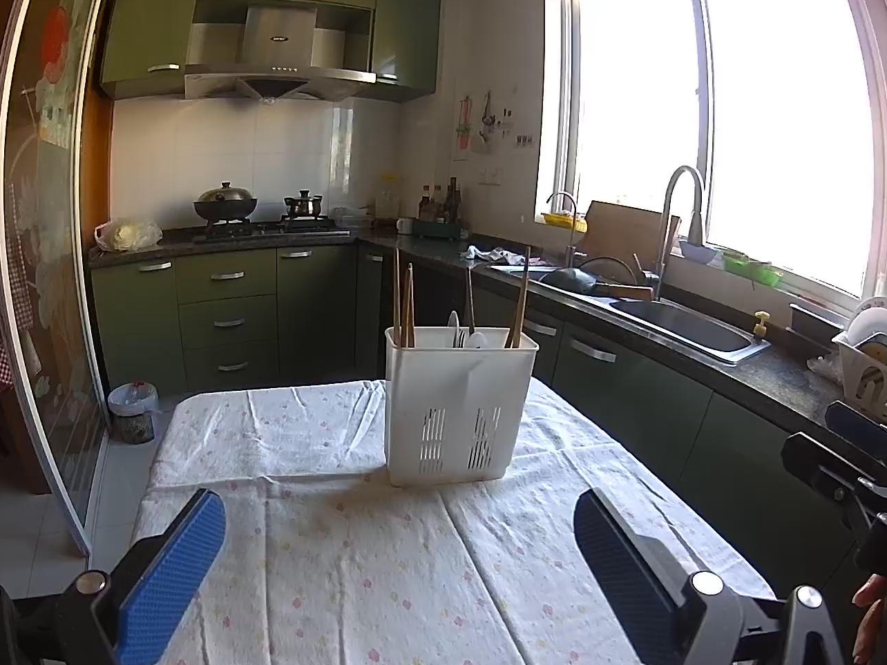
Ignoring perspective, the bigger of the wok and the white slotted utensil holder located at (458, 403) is the wok.
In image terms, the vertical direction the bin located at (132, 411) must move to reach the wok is up.
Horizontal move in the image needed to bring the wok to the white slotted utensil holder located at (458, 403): right.
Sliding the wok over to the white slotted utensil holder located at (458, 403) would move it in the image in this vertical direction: down.
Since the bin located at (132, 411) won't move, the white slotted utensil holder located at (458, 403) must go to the left in the image to meet it.
